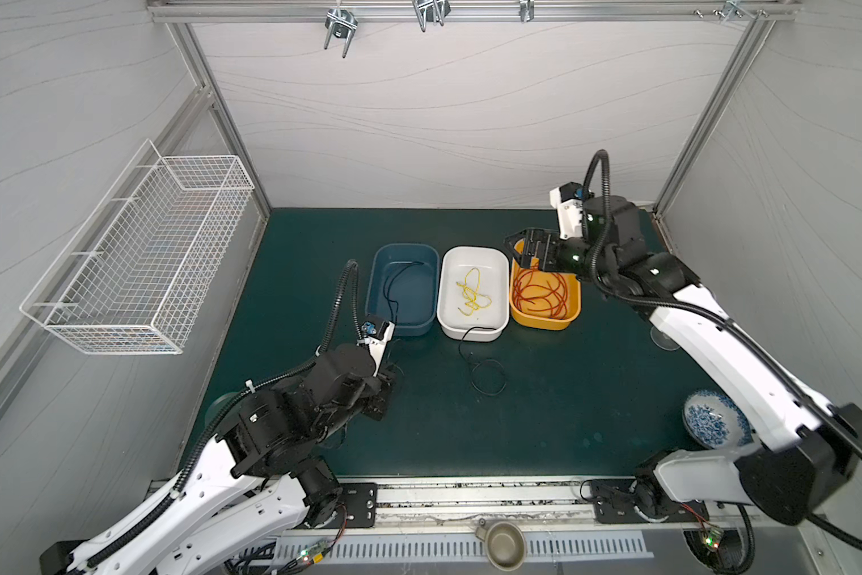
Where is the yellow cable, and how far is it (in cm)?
(470, 288), 102.3 cm
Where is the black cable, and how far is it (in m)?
(415, 261), 1.100 m
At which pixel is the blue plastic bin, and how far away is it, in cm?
(416, 267), 109.8 cm
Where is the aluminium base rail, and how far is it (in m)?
(565, 504), 0.761 m
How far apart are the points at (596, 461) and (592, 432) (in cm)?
5.4
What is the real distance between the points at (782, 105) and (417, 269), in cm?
86.8
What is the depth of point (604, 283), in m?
0.557
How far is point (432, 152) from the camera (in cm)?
111.9
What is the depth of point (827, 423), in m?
0.402
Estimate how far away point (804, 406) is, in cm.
41.7
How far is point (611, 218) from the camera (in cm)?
54.2
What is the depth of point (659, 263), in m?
0.536
